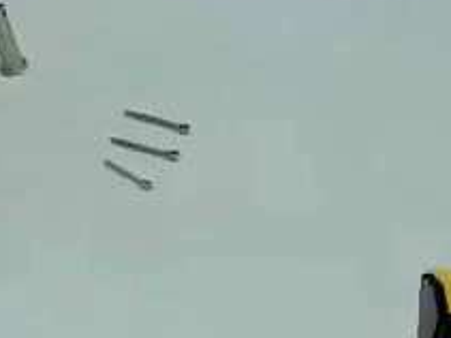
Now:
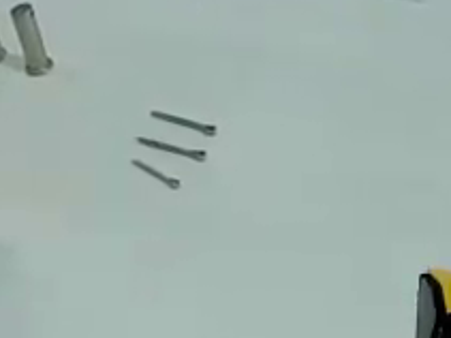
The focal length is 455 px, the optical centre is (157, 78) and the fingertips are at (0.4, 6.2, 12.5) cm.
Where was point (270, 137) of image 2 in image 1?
[247, 135]
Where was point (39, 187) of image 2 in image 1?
[14, 190]
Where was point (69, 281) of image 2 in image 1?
[46, 285]
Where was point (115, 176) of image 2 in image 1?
[90, 179]
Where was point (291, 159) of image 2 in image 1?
[270, 157]
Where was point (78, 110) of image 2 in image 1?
[52, 110]
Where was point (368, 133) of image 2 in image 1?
[350, 129]
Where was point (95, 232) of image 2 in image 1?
[69, 235]
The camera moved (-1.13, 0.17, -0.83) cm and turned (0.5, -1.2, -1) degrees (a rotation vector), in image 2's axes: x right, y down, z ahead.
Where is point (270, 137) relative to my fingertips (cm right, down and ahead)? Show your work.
Same point in image 1: (247, 135)
Lens distortion: small
Corrected for the turn = (247, 135) rotated by (-0.5, 1.2, 1) degrees = (256, 141)
Disparity in x = 256 - 270 = -14 px
Pixels from centre = 256 - 157 = 99 px
Depth = (focal length * move right - pixels from centre * move ahead) / disparity = (455 * (-1.13) - 99 * (-0.83)) / (-14) = (-514.15 - (-82.17)) / (-14) = -431.98 / (-14) = 30.9 cm
Right of the camera ≈ 7.9 cm
Down from the camera ≈ 4.1 cm
Offset = (right, down, depth) - fingertips = (7.9, 4.1, 30.9) - (0.4, 6.2, 12.5) = (7.5, -2.1, 18.4) cm
Would closing now pinch that exact spot? no
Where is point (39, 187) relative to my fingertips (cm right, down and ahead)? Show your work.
Same point in image 1: (14, 190)
Lens distortion: too large to triangulate
Depth ≈ 29.9 cm
Right of the camera ≈ -8.1 cm
Down from the camera ≈ 7.5 cm
Offset = (right, down, depth) - fingertips = (-8.1, 7.5, 29.9) - (0.4, 6.2, 12.5) = (-8.5, 1.3, 17.4) cm
Would closing now pinch that exact spot? no
